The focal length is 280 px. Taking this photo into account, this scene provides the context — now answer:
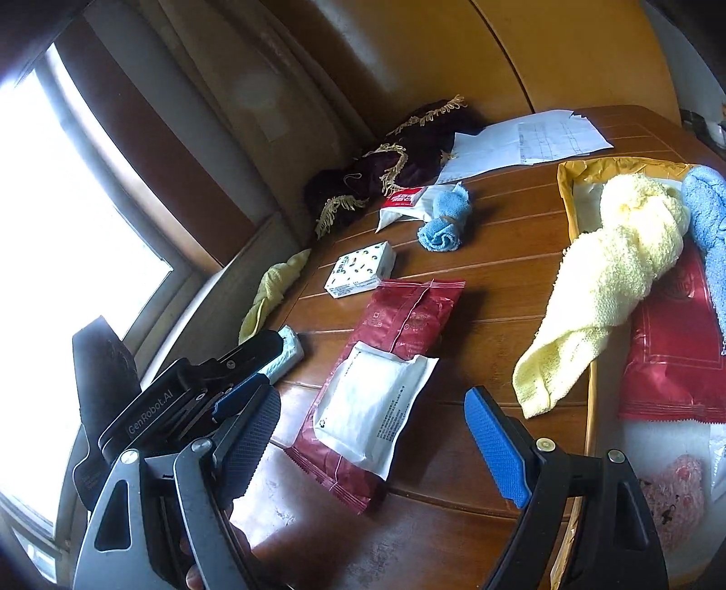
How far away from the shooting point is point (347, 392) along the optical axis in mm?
171

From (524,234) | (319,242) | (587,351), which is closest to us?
(587,351)

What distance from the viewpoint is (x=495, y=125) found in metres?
0.462

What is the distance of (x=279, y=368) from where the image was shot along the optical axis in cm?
27.5

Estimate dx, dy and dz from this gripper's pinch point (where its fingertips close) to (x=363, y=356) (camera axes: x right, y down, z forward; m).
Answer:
(-0.005, -0.007, 0.054)

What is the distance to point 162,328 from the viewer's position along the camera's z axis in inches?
15.56

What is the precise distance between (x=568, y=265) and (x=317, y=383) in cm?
21.9

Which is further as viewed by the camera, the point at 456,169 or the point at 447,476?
the point at 456,169

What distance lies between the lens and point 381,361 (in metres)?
0.174

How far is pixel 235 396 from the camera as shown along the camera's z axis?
12.7 centimetres

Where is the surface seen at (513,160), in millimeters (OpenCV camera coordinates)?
(206, -218, 320)

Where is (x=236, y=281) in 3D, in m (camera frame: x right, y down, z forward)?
(-0.214, -0.050, 0.410)

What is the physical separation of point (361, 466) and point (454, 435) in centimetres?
5.8

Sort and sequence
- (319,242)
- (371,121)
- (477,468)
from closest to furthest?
(477,468), (319,242), (371,121)

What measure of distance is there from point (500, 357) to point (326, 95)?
697 millimetres

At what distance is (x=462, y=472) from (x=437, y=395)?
56 millimetres

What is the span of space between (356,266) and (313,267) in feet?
0.520

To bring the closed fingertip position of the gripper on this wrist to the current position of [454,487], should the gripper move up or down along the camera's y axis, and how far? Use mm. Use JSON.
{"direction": "down", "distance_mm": 61}

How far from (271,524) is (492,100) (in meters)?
0.780

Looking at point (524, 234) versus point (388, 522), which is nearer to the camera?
point (388, 522)

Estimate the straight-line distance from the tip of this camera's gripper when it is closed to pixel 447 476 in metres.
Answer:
0.071

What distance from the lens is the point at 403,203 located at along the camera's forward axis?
33.3cm

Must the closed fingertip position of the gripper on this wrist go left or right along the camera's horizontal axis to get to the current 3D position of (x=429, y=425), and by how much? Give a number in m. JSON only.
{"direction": "right", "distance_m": 0.036}

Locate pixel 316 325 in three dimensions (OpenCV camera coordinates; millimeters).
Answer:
(-61, 15, 317)

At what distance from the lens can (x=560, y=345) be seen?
0.349ft

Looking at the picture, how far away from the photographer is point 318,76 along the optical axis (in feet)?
1.623
